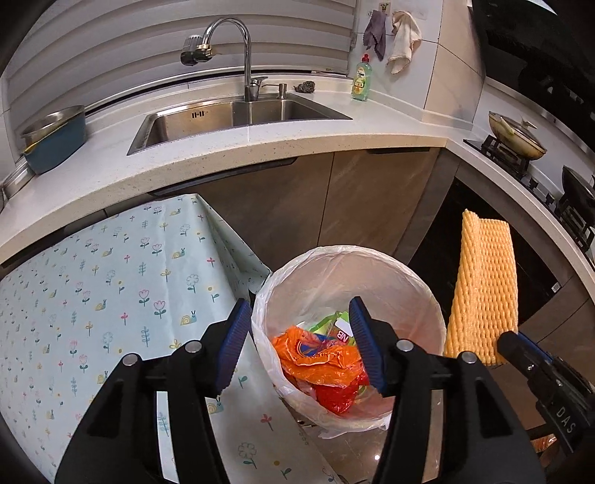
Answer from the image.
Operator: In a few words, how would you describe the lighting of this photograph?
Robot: Bright and fairly even
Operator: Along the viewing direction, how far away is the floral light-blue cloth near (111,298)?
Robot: 8.4 in
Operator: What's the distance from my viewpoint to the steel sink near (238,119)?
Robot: 29.4 in
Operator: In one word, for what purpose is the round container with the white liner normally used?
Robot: Disposal
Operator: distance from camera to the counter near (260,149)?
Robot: 15.3 in
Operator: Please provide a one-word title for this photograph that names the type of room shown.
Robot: Kitchen
